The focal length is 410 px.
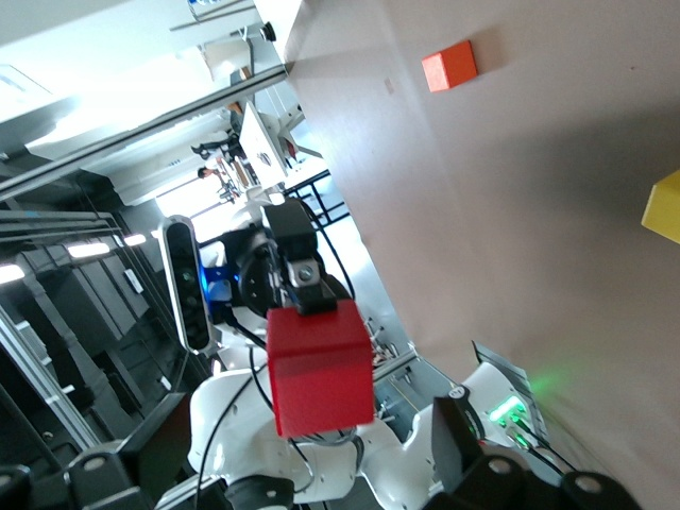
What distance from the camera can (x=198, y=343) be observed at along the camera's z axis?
38.6 cm

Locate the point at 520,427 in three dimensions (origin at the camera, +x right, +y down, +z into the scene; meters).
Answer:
(0.397, 0.383, 0.915)

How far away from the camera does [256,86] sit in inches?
54.52

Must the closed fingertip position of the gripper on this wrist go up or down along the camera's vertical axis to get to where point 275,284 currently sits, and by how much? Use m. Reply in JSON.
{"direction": "up", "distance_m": 0.035}

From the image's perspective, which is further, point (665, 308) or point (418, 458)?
point (418, 458)

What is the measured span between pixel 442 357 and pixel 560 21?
3.603ft

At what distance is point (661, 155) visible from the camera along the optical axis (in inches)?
15.30

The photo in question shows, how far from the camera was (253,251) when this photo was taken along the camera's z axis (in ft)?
1.273

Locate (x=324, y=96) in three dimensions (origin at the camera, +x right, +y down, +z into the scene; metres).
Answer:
(-0.052, -0.456, 1.164)

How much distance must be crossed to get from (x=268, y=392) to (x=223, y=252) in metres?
0.273

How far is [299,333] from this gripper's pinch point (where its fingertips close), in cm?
13.7

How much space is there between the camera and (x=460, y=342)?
112.7 centimetres

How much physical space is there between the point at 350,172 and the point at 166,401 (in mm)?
1207

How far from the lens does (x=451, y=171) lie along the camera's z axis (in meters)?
0.749

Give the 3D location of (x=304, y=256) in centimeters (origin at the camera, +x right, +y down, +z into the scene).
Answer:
(-3.1, 0.0, 33.6)

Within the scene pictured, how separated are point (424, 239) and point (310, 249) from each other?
712 mm

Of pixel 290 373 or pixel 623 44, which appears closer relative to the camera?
pixel 290 373

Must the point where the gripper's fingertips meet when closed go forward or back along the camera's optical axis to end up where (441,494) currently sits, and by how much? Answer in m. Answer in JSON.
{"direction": "back", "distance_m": 0.073}

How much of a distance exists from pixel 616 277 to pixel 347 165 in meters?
0.885

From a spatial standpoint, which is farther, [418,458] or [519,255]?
[418,458]

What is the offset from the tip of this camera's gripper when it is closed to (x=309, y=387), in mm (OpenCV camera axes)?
(-12, 32, 125)

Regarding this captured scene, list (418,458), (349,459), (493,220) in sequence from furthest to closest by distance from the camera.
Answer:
(418,458), (349,459), (493,220)

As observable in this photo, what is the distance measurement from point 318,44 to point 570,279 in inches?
31.82

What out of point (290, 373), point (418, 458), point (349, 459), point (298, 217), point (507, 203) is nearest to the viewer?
point (290, 373)

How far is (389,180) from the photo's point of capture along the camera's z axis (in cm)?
103.6

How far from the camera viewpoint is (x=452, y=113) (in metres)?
0.661

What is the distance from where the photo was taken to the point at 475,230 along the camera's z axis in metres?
0.770
